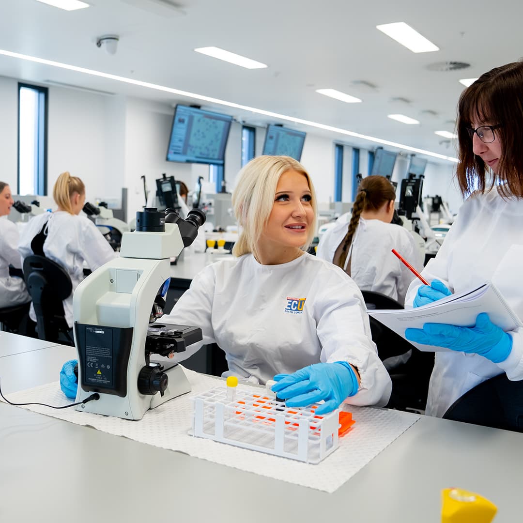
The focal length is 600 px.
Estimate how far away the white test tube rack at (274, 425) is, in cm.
111.7
